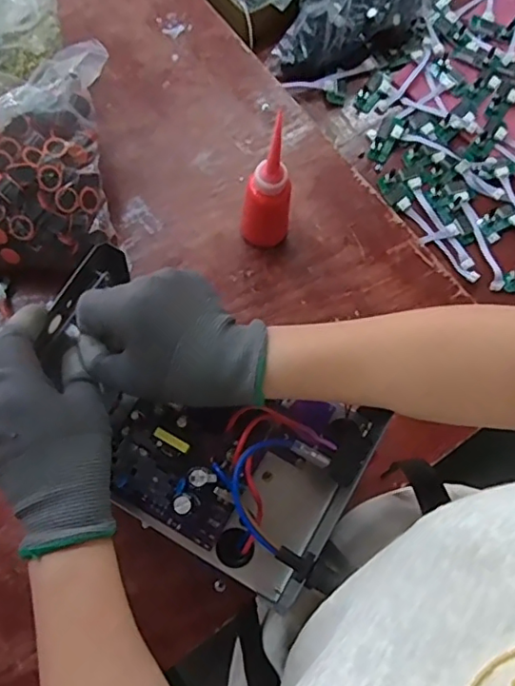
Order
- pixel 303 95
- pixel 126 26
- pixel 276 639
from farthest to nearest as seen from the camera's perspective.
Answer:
pixel 303 95 → pixel 126 26 → pixel 276 639

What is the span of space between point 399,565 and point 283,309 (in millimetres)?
358

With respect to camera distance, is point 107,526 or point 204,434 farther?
point 204,434

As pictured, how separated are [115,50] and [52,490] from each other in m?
0.572

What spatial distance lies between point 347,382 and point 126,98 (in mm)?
477

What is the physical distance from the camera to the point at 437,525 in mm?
260

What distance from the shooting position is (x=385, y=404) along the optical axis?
1.168ft

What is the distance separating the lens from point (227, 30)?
2.304 ft

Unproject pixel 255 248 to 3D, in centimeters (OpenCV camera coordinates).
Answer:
(-0.3, -9.6, 60.9)

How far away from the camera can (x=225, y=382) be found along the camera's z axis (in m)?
0.347

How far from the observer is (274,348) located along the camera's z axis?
35.5 cm

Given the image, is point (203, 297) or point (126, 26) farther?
point (126, 26)

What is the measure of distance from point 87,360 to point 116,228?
0.946ft

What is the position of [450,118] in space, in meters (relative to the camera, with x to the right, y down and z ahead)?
(0.240, -0.279, 0.765)

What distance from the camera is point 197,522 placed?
0.386 meters

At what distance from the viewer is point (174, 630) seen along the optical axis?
0.481 meters

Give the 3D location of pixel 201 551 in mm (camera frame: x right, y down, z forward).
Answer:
(-39, 143, 386)

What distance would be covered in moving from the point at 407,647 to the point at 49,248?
0.468m

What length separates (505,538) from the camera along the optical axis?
0.756 ft

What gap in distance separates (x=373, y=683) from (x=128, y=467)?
0.749ft

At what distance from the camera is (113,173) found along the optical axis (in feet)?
2.088

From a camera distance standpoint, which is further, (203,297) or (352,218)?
(352,218)

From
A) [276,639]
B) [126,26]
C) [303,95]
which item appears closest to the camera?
[276,639]
